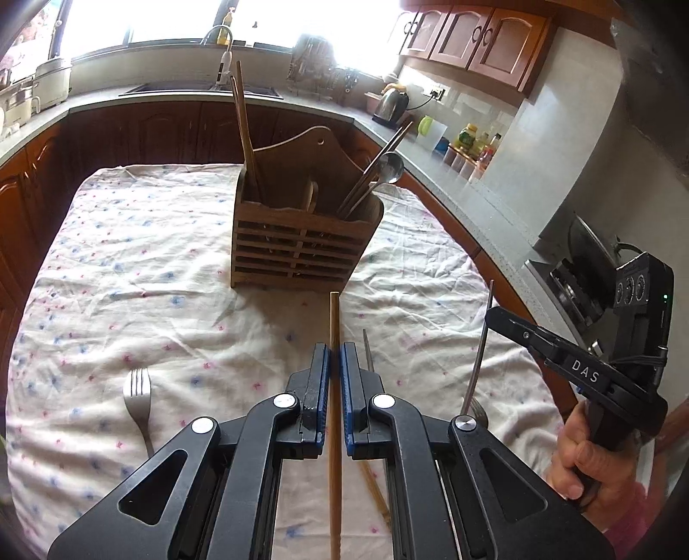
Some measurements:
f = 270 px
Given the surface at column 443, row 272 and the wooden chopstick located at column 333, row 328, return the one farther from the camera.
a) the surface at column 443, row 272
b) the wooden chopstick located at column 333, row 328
a)

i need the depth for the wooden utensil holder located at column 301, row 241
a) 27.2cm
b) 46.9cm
a)

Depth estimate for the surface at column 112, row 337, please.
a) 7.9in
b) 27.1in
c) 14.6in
a)

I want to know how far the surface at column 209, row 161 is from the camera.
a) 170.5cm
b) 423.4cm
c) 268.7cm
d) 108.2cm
d)

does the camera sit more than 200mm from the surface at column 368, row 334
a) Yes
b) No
a)

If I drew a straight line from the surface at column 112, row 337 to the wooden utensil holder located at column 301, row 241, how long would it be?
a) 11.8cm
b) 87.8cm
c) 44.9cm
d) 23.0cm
d)

